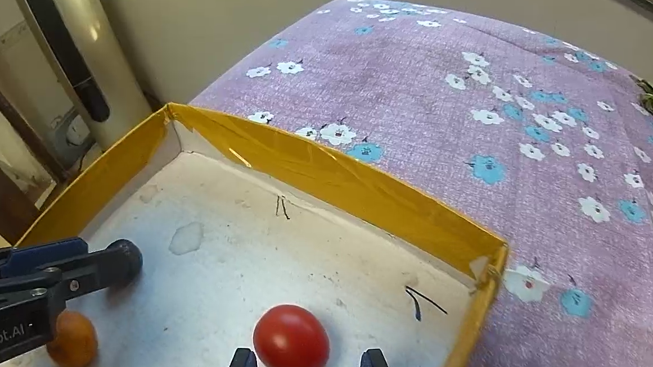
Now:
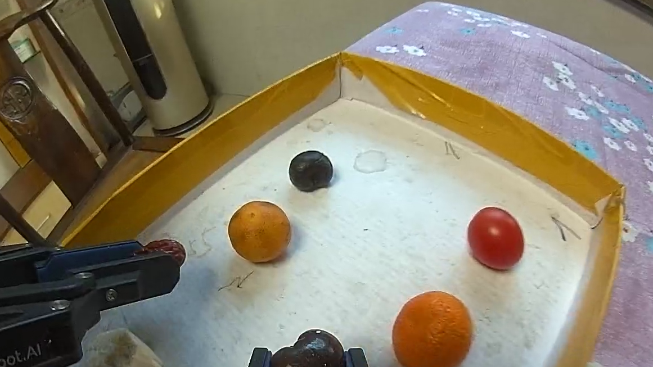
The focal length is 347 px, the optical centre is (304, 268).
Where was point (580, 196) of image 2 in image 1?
[448, 255]
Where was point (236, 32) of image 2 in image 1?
[173, 45]
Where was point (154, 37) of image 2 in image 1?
[93, 59]
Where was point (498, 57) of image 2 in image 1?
[390, 58]
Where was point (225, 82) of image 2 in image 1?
[168, 95]
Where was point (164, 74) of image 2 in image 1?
[105, 95]
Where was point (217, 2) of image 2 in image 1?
[153, 16]
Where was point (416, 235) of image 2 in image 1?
[215, 333]
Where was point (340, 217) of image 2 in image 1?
[146, 314]
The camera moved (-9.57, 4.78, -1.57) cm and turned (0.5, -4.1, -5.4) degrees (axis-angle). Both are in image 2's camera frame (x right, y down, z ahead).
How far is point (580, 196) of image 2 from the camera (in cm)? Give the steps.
Match in image 1: (448, 255)
Lens distortion: too large to triangulate
Estimated depth ~ 16.4 cm
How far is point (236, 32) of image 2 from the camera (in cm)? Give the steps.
Match in image 1: (173, 45)
Lens distortion: too large to triangulate
Estimated depth ~ 138.9 cm
